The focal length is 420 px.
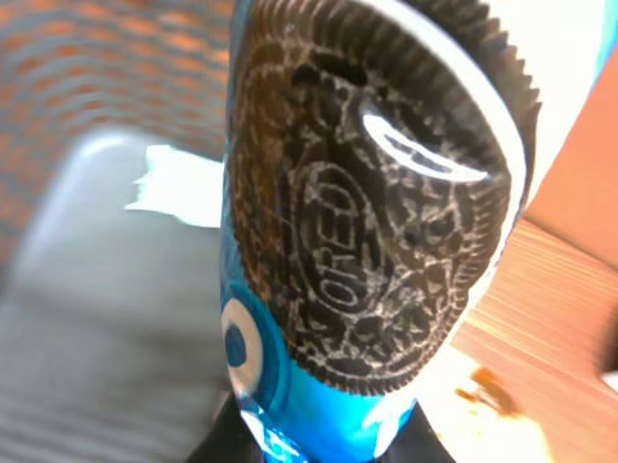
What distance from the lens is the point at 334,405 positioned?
0.206 ft

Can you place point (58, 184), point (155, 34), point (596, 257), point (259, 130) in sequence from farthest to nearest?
point (596, 257) > point (58, 184) > point (155, 34) > point (259, 130)

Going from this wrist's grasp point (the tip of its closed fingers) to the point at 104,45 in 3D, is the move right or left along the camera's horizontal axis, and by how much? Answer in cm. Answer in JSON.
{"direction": "left", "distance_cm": 16.6}

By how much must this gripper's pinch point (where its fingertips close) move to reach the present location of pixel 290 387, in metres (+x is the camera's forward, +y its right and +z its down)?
(-0.031, -0.003, -0.010)

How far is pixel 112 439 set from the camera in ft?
1.232

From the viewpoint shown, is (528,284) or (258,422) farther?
(528,284)

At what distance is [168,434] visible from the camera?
38.3 cm

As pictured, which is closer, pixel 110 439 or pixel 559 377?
pixel 110 439

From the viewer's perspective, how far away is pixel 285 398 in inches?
2.56

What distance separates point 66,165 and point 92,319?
6.21 inches

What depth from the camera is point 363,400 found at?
0.063 meters

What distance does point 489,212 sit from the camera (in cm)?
5.7

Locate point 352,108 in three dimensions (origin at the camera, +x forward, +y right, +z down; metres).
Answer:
(0.051, 0.005, -0.015)

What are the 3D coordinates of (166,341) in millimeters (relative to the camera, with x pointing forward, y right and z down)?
(405, -138, 107)

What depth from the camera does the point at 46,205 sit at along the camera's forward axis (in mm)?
412

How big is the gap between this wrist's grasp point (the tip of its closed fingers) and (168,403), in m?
0.348

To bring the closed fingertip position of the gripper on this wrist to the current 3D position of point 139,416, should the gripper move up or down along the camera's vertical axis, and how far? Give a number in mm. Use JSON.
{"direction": "down", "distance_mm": 136}

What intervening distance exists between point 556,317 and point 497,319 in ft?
0.277

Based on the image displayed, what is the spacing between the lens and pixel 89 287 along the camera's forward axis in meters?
0.406

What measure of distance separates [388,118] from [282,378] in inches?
1.63

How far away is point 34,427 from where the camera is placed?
0.367 meters

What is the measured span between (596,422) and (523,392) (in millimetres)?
101

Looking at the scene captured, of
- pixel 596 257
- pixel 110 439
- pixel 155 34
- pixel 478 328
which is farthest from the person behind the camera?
pixel 596 257

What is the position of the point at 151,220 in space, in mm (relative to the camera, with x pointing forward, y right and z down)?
(433, -163, -11)

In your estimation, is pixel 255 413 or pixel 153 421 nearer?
pixel 255 413

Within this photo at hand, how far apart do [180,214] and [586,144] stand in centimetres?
42.0

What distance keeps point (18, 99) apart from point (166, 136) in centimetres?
13.6
